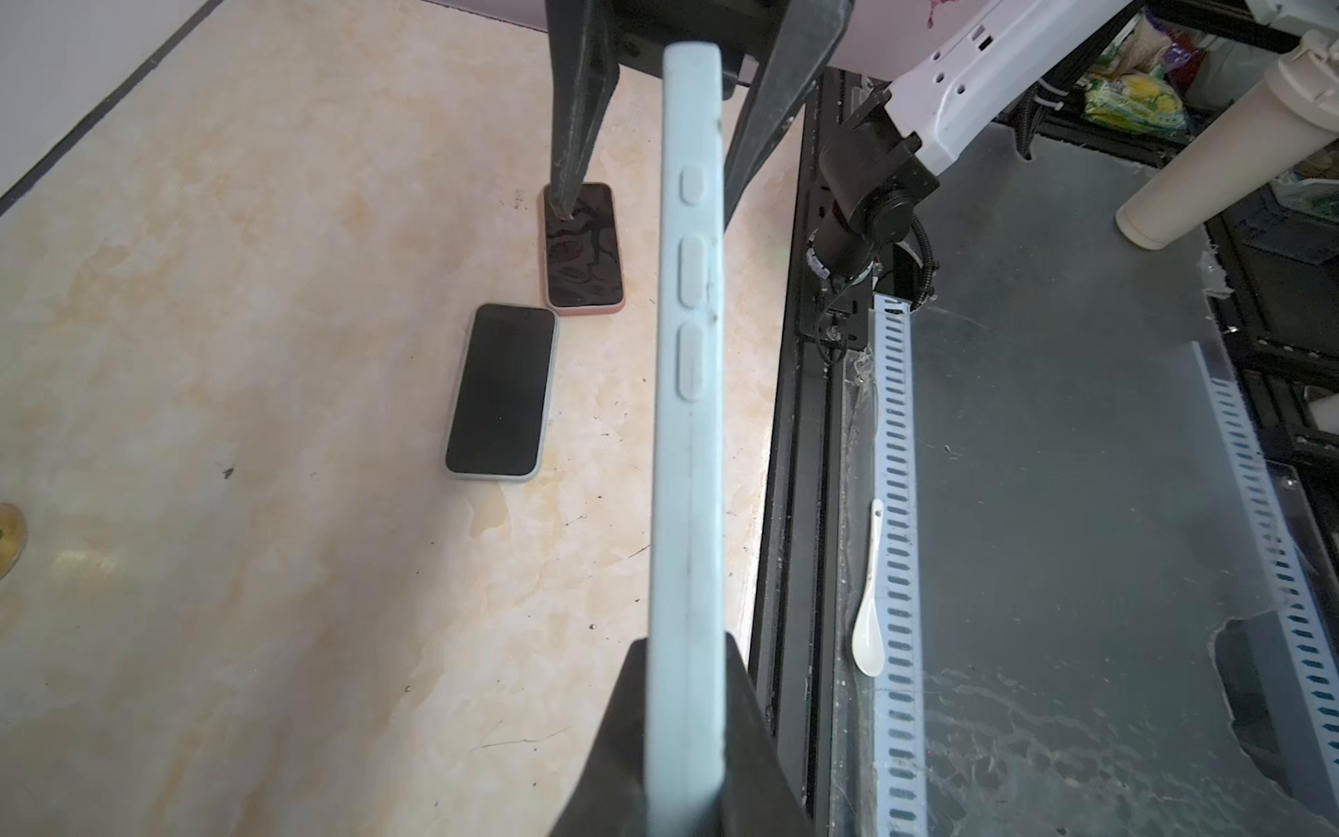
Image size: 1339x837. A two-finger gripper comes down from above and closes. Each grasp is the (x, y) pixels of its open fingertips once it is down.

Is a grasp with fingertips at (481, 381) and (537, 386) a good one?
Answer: No

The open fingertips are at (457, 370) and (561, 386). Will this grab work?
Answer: Yes

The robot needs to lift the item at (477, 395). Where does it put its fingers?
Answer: [[453, 386], [561, 393]]

